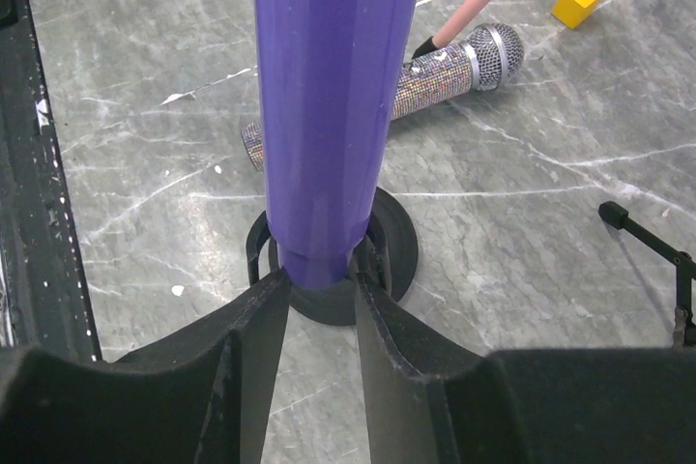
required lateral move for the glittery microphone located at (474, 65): Right.
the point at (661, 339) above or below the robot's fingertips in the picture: Below.
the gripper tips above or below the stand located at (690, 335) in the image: Above.
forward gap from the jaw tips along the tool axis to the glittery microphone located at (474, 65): 8.8 inches.
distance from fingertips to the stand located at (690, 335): 10.7 inches.
